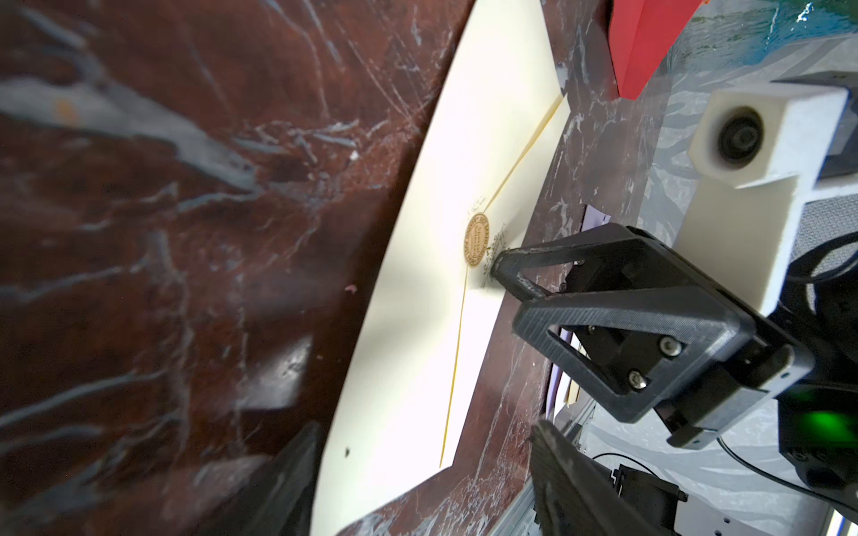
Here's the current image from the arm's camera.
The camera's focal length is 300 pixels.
Gripper needs to go left or right to reach the gold seal?
=> right
Gripper needs to go left or right to reach the cream envelope?
=> right
Estimate how much forward motion is left before the fingertips draw level with the gold seal. [inches]
=> about 3.0 inches
